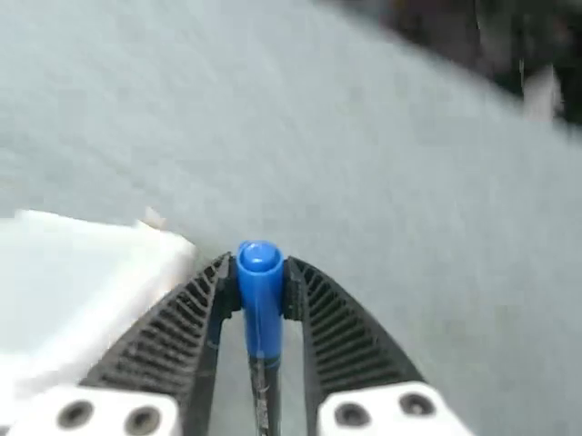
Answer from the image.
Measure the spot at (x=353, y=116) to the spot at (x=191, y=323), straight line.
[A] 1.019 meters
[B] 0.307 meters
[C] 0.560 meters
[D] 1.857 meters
B
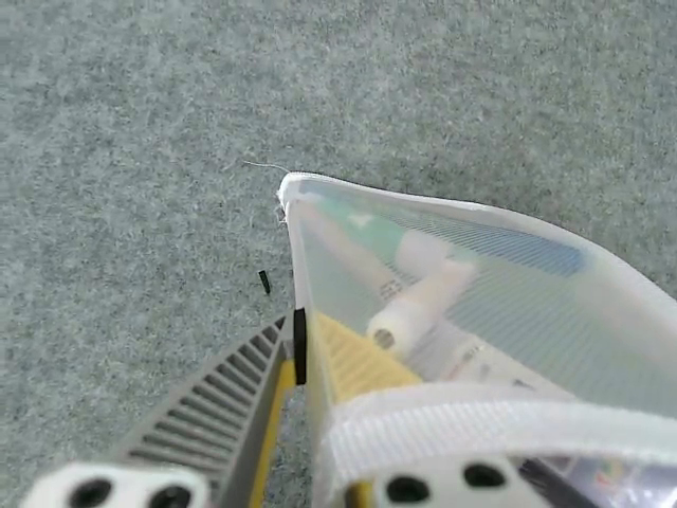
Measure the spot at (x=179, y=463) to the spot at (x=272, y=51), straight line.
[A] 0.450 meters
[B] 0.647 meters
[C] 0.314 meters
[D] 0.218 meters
D
